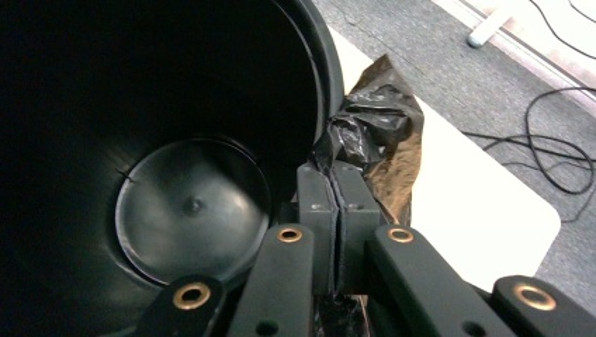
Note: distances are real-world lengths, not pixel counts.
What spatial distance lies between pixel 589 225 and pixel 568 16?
1.115 meters

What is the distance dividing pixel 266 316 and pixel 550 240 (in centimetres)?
53.1

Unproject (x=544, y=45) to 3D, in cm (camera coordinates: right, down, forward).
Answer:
(120.3, -59.7, 147.7)

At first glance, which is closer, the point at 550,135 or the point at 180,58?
the point at 180,58

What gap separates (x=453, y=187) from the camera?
0.443m

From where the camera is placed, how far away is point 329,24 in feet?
4.463

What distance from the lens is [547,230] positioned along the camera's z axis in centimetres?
43.4

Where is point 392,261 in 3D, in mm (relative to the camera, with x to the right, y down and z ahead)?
(20, 20, 63)

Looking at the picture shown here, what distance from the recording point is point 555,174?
4.023 ft

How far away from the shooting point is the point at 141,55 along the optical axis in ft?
0.848

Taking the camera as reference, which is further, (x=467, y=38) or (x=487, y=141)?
(x=467, y=38)

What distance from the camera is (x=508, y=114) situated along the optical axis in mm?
1302

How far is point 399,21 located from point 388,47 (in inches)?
6.85

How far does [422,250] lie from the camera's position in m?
0.066

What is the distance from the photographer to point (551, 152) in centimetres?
125.8

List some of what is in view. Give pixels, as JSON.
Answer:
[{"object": "bag", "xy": [376, 134]}, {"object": "bucket", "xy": [190, 204]}]

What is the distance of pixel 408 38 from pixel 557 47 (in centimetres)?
77.1

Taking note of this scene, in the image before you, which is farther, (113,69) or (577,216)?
(577,216)
